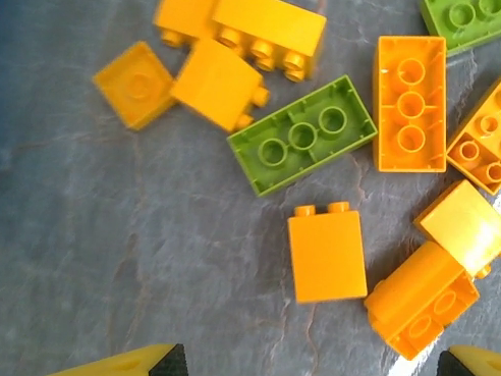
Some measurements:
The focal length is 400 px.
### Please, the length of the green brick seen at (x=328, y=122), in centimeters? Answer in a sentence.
I'd guess 6.5 centimetres.

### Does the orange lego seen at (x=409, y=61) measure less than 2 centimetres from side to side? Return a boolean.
false

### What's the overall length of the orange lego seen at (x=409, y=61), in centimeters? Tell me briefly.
Approximately 6.3 centimetres.

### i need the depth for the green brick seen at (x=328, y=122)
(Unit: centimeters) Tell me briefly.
19.9 centimetres or so.

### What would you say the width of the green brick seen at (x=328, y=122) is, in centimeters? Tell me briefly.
Approximately 3.2 centimetres.

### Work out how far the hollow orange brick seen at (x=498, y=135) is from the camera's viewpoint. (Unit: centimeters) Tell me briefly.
Around 19.0 centimetres.

